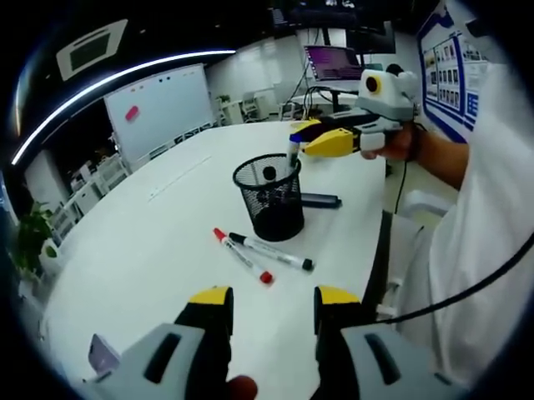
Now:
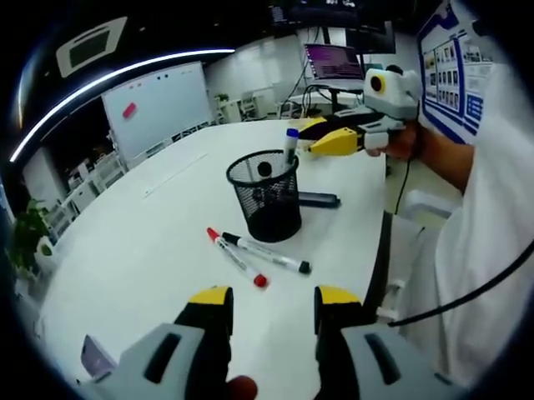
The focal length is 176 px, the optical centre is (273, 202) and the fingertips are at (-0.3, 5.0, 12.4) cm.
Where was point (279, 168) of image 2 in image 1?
[282, 172]
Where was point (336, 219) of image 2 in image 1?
[337, 219]
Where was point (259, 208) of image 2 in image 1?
[264, 209]
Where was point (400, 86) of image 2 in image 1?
[395, 87]
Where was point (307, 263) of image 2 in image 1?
[310, 261]
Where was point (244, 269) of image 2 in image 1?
[250, 267]
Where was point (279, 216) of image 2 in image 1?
[283, 216]
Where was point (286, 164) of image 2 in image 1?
[289, 168]
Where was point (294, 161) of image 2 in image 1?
[297, 164]
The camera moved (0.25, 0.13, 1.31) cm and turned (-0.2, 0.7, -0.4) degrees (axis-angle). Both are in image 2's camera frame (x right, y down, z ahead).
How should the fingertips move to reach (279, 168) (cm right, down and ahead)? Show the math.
In image 1: (282, 172)
Lens distortion: small
With the camera's turn undone = (282, 172) rotated by (0.2, -0.7, 0.4) degrees = (280, 171)
Parallax in y = 171 - 168 = 3 px, too small to triangulate
Depth ≈ 24.1 cm
Right of the camera = (x - centre x) * depth / focal length = (279 - 273) * 24.1 / 176 = 0.8 cm
Down from the camera = (y - centre y) * depth / focal length = (168 - 202) * 24.1 / 176 = -4.7 cm
From the fingertips = (right, down, depth) - fingertips = (0.8, -4.7, 24.1) - (-0.3, 5.0, 12.4) = (1.1, -9.7, 11.7) cm
Would closing now pinch that exact spot? no
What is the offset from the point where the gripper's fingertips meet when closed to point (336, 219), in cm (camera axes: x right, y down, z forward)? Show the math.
In image 1: (337, 219)
Lens distortion: small
With the camera's turn undone = (337, 219) rotated by (0.2, -0.7, 0.4) degrees = (334, 219)
Parallax in x = 334 - 336 = -2 px, too small to triangulate
Depth ≈ 24.9 cm
Right of the camera ≈ 9.4 cm
Down from the camera ≈ 2.5 cm
From the fingertips = (right, down, depth) - fingertips = (9.4, 2.5, 24.9) - (-0.3, 5.0, 12.4) = (9.7, -2.5, 12.5) cm
Would closing now pinch that exact spot? no
